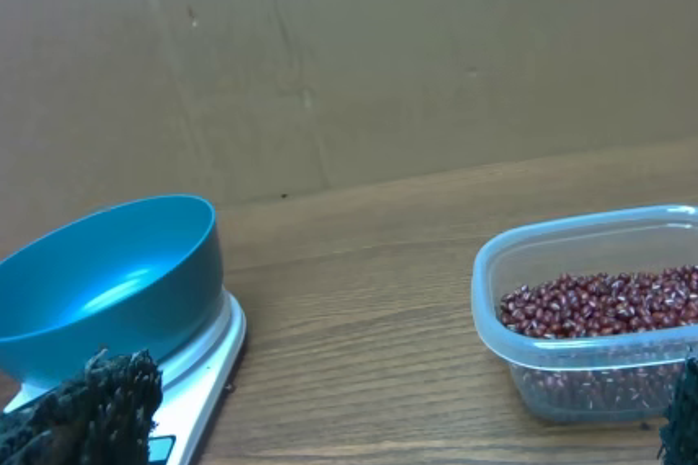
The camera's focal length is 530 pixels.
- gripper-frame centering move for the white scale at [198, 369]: left 151 millimeters, down 188 millimeters
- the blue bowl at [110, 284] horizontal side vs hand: left
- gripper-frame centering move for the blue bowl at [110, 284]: left 253 millimeters, down 176 millimeters
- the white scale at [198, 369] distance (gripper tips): 314 millimeters
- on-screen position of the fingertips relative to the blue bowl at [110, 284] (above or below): below
